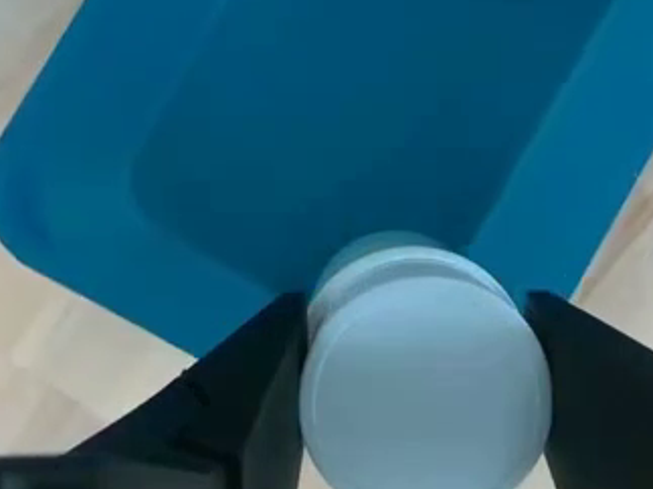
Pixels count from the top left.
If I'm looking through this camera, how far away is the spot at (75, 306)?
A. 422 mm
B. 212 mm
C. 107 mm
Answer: B. 212 mm
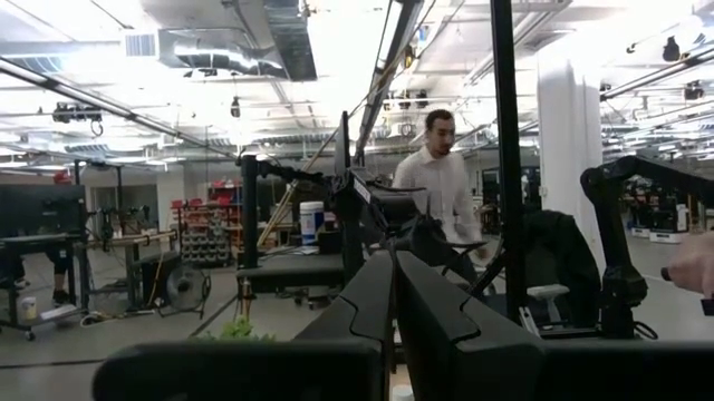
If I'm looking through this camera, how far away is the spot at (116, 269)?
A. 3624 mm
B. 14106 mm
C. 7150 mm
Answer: A. 3624 mm
